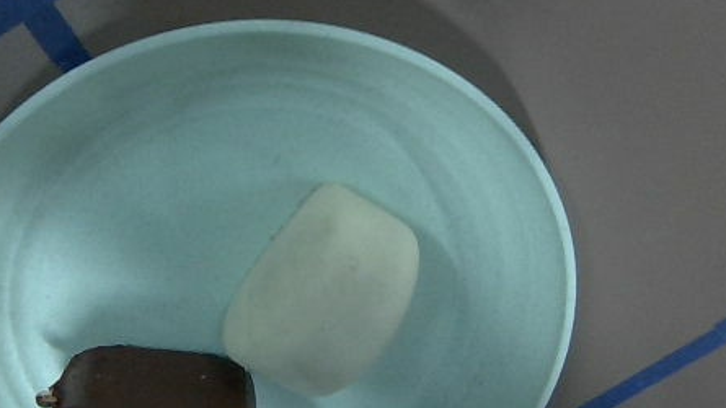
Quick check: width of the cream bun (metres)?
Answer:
0.048 m
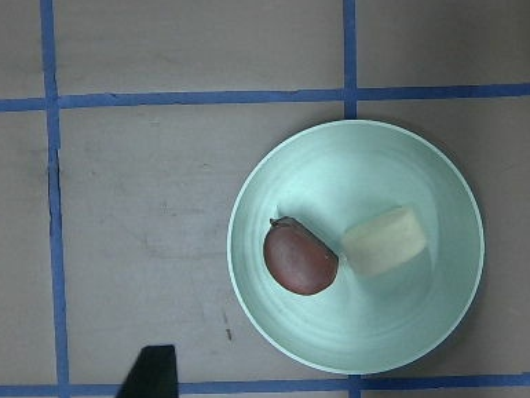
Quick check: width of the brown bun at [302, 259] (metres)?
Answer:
0.061 m
